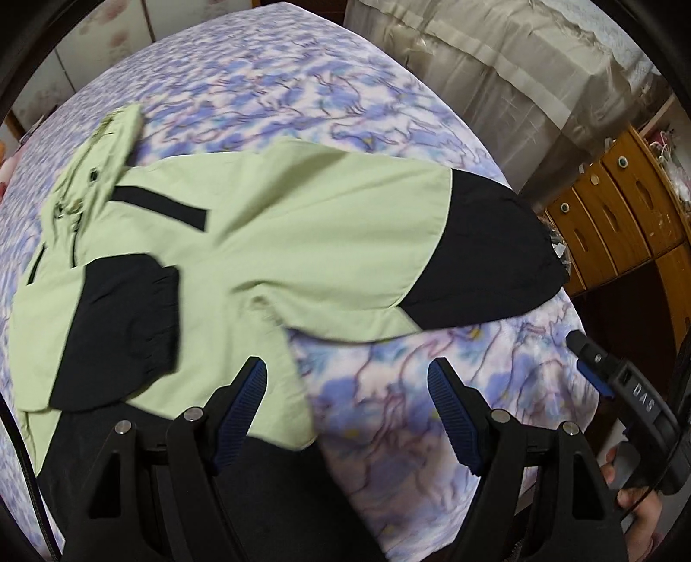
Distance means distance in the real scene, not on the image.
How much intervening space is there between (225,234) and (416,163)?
0.239 m

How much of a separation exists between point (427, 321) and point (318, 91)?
1.269ft

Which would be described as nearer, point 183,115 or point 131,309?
point 131,309

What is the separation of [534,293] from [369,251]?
0.210 meters

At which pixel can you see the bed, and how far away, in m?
(302, 87), 0.346 m

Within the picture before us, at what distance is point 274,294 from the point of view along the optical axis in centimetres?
22.4

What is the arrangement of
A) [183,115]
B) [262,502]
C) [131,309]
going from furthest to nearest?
1. [183,115]
2. [131,309]
3. [262,502]

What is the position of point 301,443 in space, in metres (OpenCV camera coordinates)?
(-0.039, 0.135, 0.210)

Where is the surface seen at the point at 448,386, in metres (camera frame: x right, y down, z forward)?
(0.039, 0.035, 0.090)

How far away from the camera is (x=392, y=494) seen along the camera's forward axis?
0.200 m

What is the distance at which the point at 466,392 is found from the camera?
0.275 ft

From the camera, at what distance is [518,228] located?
11.01 inches

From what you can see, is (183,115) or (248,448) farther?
(183,115)

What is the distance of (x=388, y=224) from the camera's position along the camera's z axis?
0.270m

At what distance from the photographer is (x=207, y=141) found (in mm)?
307

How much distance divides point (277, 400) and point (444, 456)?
0.560 feet

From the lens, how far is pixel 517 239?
0.904 ft

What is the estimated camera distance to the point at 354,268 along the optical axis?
0.823ft
